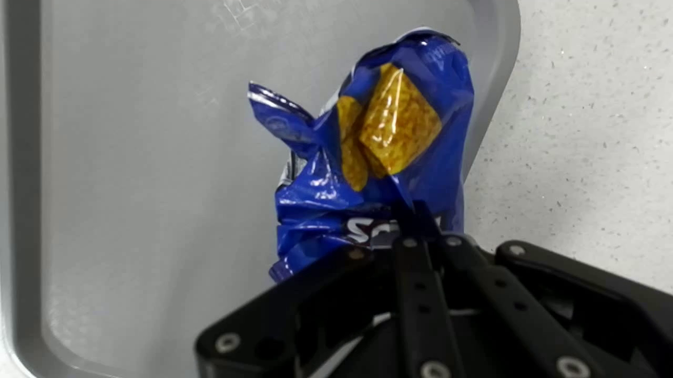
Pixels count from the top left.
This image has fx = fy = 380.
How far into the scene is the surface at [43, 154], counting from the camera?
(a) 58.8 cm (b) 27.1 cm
(b)
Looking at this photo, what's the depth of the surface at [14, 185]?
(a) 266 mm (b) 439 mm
(a)
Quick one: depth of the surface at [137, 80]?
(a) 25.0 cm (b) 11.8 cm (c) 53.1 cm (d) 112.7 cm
(a)
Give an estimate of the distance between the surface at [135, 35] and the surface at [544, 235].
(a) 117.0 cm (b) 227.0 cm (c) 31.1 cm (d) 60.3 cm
(c)
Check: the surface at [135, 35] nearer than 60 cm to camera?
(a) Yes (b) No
(a)
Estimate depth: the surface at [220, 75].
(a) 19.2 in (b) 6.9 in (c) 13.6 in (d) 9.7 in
(d)
